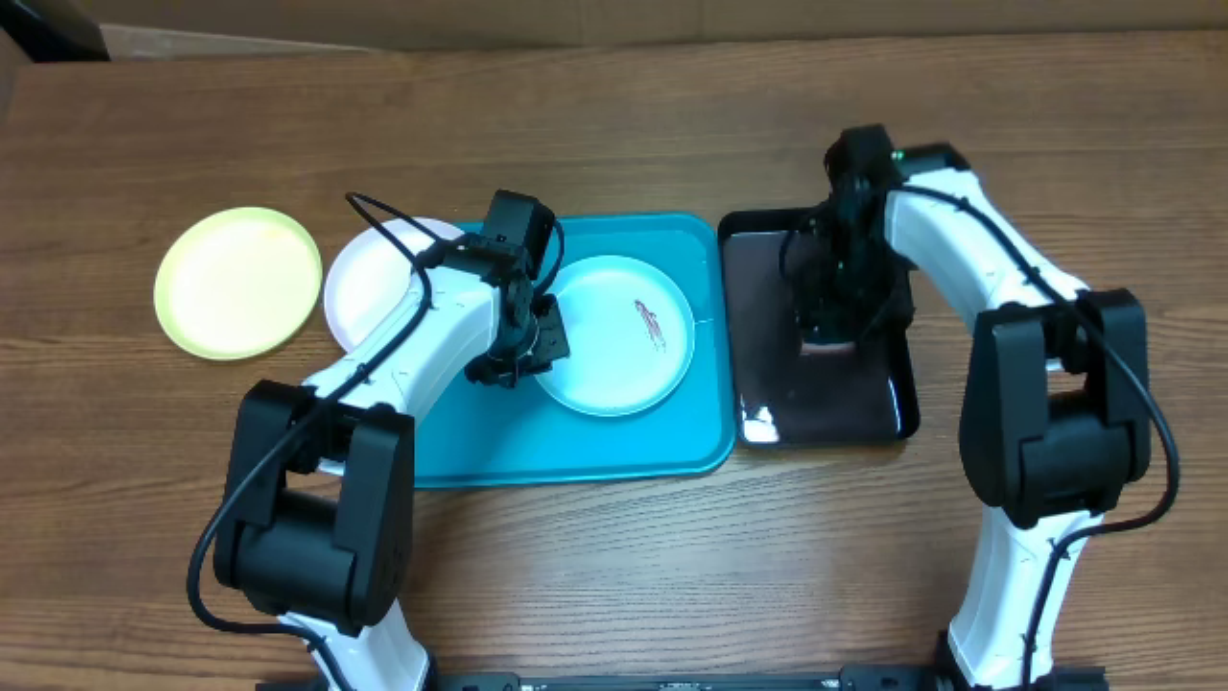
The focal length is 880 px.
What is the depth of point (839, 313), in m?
0.831
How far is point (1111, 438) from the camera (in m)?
0.517
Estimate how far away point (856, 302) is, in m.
0.816
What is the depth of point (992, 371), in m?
0.510
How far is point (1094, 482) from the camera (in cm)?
52.5
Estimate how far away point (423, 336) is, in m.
0.556
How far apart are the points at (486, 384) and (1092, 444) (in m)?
0.514
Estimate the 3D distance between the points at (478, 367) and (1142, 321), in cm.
53.9
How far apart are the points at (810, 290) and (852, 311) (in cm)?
4.4
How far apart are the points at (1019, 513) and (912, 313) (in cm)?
33.0
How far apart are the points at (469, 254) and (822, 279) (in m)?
0.364
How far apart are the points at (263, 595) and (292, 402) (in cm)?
11.2
